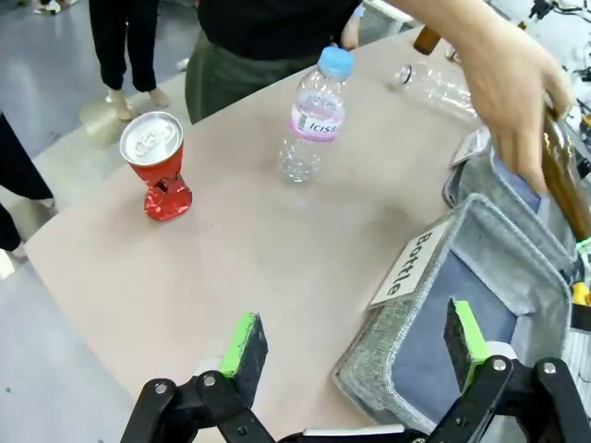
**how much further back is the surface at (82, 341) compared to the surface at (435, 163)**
Close to 453 millimeters.

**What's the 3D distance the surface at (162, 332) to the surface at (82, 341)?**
The distance is about 980 millimeters.

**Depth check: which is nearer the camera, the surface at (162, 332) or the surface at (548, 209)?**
The surface at (162, 332) is closer.

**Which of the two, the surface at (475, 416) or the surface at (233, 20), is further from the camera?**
The surface at (233, 20) is deeper.

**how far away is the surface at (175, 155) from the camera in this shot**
245 millimeters from the camera.

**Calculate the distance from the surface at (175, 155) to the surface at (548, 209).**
It's about 675 millimeters.

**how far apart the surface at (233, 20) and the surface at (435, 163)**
The distance is about 430 millimeters.

